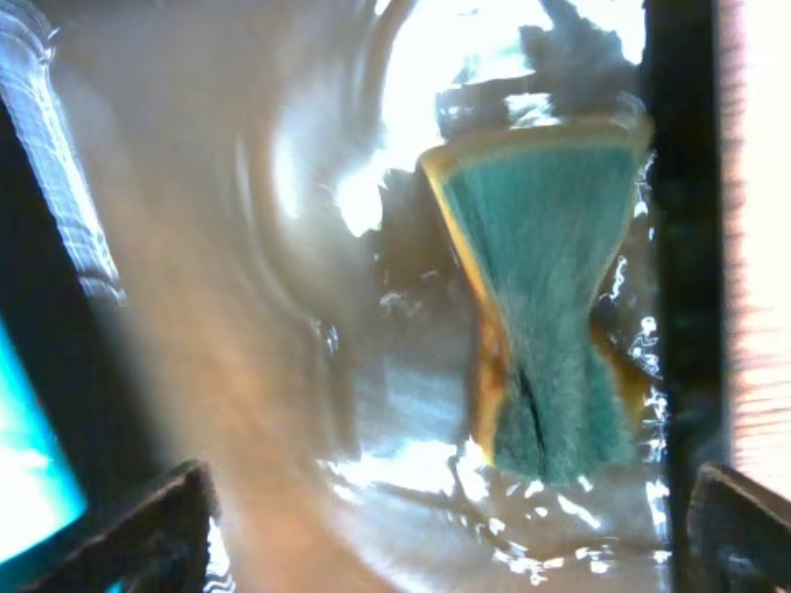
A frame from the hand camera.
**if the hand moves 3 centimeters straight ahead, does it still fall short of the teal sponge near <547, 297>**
Yep

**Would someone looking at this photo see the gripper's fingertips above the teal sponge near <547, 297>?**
Nope

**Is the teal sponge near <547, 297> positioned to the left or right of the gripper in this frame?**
Right

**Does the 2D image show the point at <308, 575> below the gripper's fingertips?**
Yep

